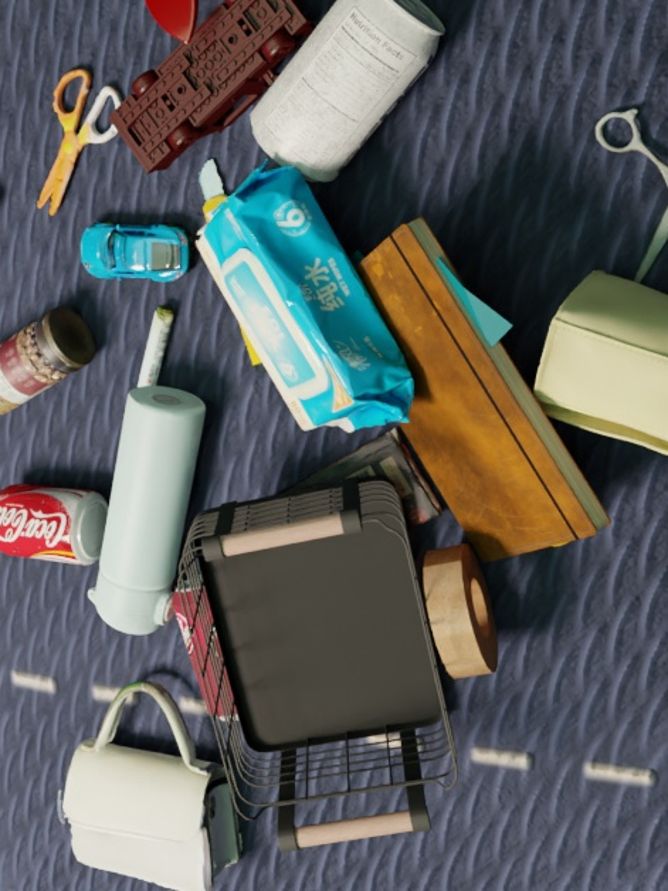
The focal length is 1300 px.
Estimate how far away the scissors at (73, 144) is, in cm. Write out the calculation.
Opposite edges: (80, 66), (57, 214)
Actual span across the view ≈ 12.4 cm
Span in the image = √((80 − 57)² + (214 − 66)²) = 150 px
Depth = focal length × actual span / span in the image = 1300 × 12.4 / 150 = 107.5 cm
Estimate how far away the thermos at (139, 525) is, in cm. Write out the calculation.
Opposite edges: (172, 388), (124, 633)
Actual span across the view ≈ 20.9 cm
Span in the image = √((172 − 124)² + (633 − 388)²) = 250 px
Depth = focal length × actual span / span in the image = 1300 × 20.9 / 250 = 108.7 cm
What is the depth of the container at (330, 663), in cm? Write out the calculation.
Opposite edges: (276, 496), (349, 841)
Actual span across the view ≈ 25.8 cm
Span in the image = √((349 − 276)² + (841 − 496)²) = 353 px
Depth = focal length × actual span / span in the image = 1300 × 25.8 / 353 = 95.0 cm
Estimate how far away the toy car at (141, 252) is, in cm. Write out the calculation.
Opposite edges: (79, 250), (189, 254)
Actual span across the view ≈ 9.0 cm
Span in the image = √((189 − 79)² + (254 − 250)²) = 110 px
Depth = focal length × actual span / span in the image = 1300 × 9.0 / 110 = 106.4 cm
